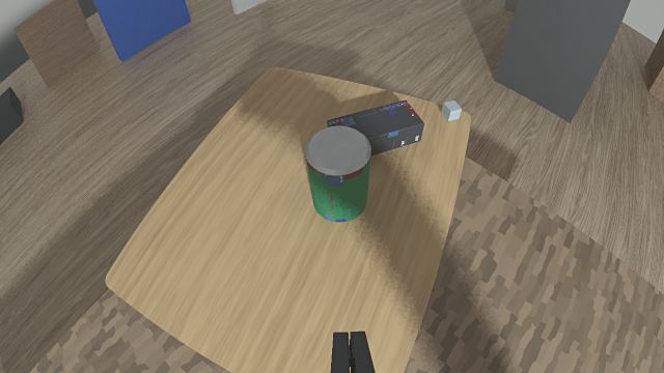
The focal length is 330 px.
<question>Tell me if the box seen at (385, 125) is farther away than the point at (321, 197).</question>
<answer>yes</answer>
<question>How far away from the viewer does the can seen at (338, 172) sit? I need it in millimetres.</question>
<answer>343 millimetres</answer>
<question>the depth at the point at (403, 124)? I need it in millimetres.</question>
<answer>475 millimetres</answer>
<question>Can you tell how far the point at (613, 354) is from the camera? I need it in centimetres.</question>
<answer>28.5 centimetres</answer>
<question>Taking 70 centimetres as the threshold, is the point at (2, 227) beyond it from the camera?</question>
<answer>yes</answer>
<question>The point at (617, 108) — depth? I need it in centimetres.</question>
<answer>154.9 centimetres</answer>
